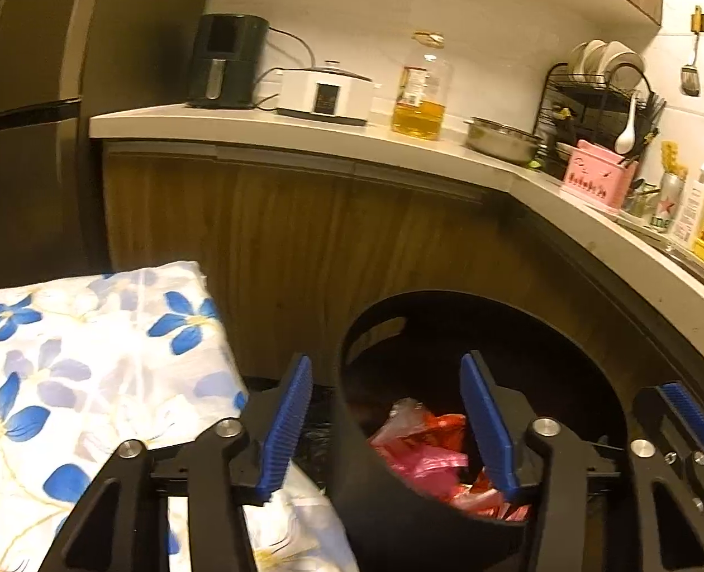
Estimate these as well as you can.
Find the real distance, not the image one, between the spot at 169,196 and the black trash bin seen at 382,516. 75.9 cm
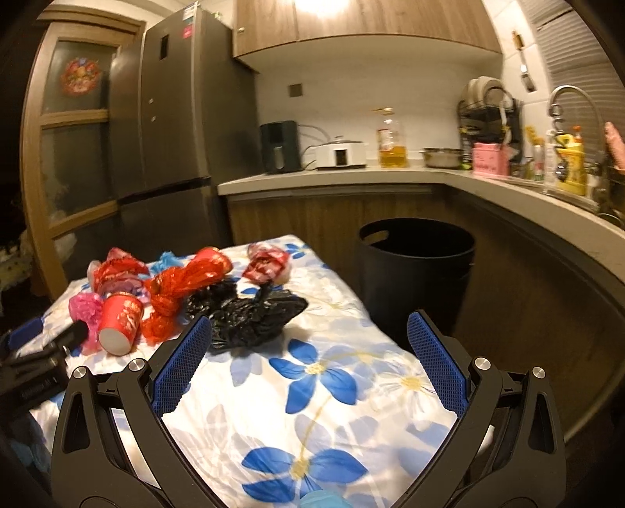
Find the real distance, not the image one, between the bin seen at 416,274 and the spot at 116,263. 50.7 cm
